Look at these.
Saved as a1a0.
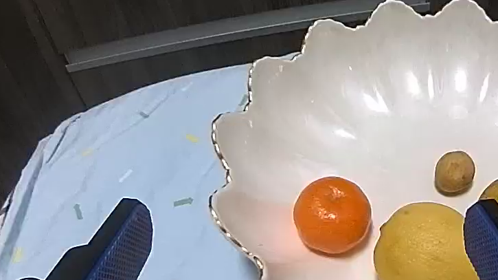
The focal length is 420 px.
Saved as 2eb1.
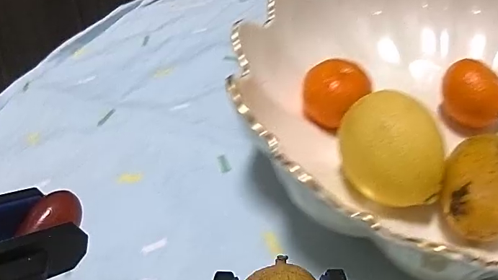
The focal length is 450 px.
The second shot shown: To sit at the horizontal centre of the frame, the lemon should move left.
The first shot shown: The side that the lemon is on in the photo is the right.
